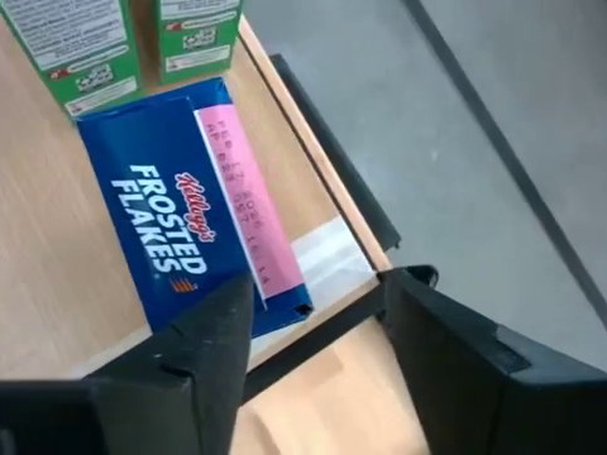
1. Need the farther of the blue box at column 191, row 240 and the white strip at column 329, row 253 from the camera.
the white strip
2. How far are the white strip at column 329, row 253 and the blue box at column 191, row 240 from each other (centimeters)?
14.7 centimeters
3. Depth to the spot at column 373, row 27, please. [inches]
59.4 inches
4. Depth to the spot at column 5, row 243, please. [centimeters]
19.9 centimeters
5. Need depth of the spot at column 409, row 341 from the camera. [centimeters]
9.1 centimeters
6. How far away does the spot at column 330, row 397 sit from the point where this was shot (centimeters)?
37.7 centimeters
